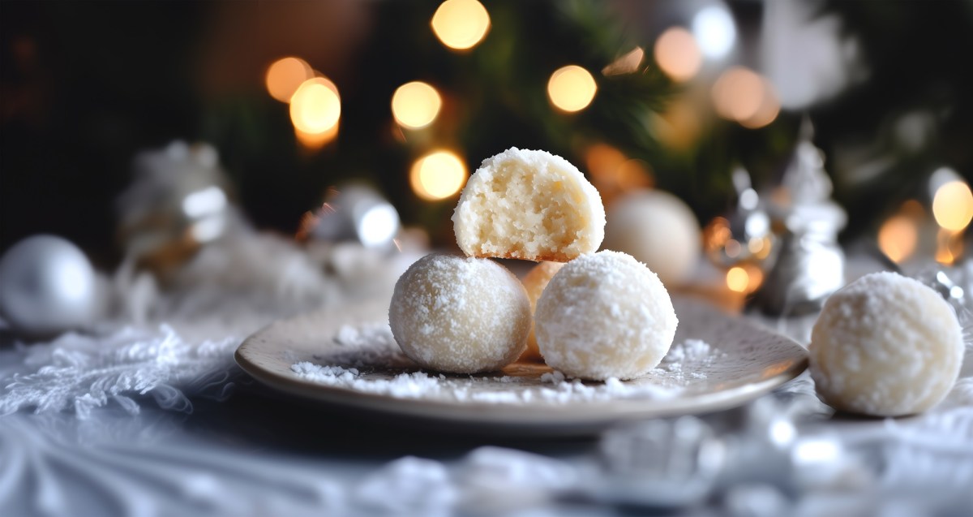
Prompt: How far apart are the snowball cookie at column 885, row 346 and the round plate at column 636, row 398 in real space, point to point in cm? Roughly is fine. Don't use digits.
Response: six centimetres

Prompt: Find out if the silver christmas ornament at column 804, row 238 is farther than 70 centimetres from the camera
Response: no

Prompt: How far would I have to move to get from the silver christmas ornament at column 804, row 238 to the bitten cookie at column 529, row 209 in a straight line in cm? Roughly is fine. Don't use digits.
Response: thirteen centimetres

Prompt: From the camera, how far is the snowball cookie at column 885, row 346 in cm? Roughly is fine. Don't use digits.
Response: twenty-nine centimetres

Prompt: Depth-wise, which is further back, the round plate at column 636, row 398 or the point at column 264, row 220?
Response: the point at column 264, row 220

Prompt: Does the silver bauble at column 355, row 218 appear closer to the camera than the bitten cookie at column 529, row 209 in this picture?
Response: no

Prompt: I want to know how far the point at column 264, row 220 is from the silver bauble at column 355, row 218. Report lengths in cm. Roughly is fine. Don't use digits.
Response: ten centimetres

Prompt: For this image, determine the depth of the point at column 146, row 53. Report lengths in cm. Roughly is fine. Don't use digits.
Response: fifty-four centimetres

